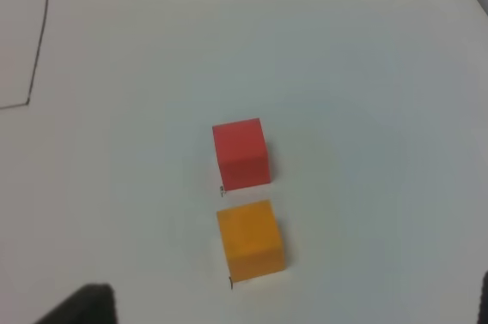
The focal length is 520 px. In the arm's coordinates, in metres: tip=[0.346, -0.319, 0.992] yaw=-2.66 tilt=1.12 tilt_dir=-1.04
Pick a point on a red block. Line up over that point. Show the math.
Red block: at (240, 153)
Where the gripper would land: below the image
Gap right in the image ≈ -0.041 m
Gap up in the image ≈ 0.229 m
Image right, in the arm's axes = (cos(yaw), sin(yaw)) = (cos(-2.66), sin(-2.66)) = (-0.886, -0.463)
Image up, in the arm's axes = (-sin(yaw), cos(yaw)) = (0.463, -0.886)
Move = gap right * image right + gap up * image up = -0.041 * (-0.886, -0.463) + 0.229 * (0.463, -0.886) = (0.142, -0.184) m
Target = tip + move = (0.346, -0.319) + (0.142, -0.184) = (0.488, -0.503) m
Distance to move = sqrt(0.142^2 + (-0.184)^2) = 0.232 m
Lined up to begin with (within 0.02 m)? 0.232 >= 0.02, so no
